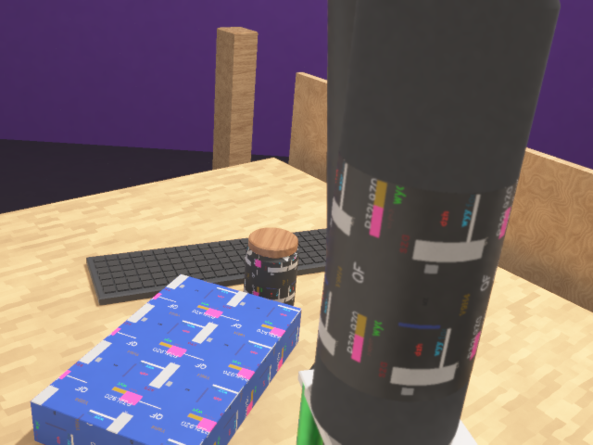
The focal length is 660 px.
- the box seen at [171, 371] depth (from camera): 751 mm
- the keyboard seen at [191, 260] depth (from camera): 1065 mm
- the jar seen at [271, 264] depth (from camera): 925 mm
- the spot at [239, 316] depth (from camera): 862 mm
